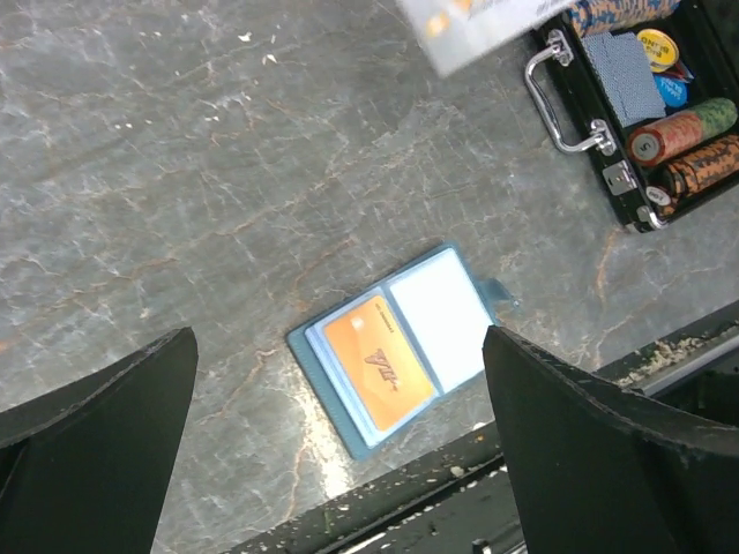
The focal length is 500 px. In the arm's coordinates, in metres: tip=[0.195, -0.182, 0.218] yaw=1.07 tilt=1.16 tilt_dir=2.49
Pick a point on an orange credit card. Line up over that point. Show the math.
Orange credit card: at (367, 339)
Spot straight below the gripper: (238, 378)
Offset right in the image ≈ 0.089 m
Offset up in the image ≈ 0.028 m
Image right, in the arm's axes = (cos(yaw), sin(yaw)) = (cos(1.07), sin(1.07)) = (0.480, 0.877)
Image up, in the arm's axes = (-sin(yaw), cos(yaw)) = (-0.877, 0.480)
Move = offset right × image right + offset up × image up = 0.089 × (0.480, 0.877) + 0.028 × (-0.877, 0.480) = (0.018, 0.091) m
Goal = tip + move = (0.195, -0.182) + (0.018, 0.091) = (0.213, -0.091) m
Distance to move = √(0.018² + 0.091²) = 0.093 m
Lined up before moving (within 0.02 m)? 0.093 ≥ 0.02, so no
